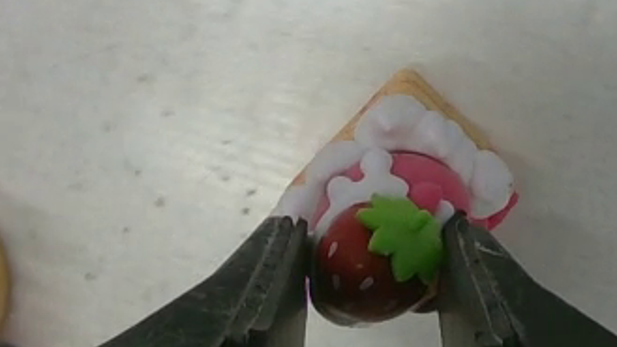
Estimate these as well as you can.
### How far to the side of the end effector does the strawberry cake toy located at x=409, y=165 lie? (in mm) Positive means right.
+9

